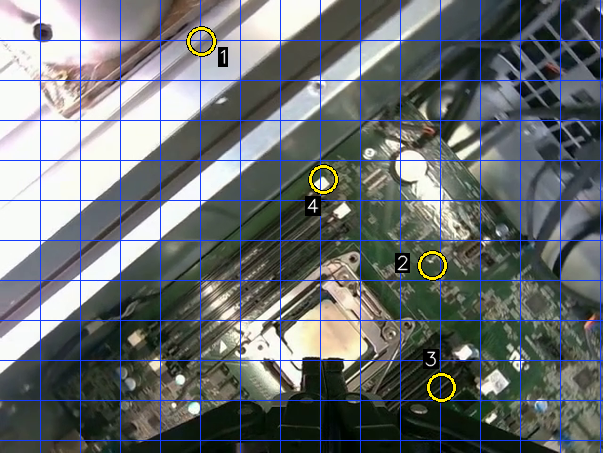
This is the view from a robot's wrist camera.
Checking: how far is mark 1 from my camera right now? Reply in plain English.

Approximately 27.2 centimeters.

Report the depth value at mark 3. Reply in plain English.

Mark 3 sits about 23.7 centimeters away.

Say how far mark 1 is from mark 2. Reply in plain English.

Around 22.8 centimeters.

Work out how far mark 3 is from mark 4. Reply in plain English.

That's roughly 15.2 centimeters.

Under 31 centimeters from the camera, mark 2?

Yep.

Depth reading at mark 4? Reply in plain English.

22.7 centimeters or so.

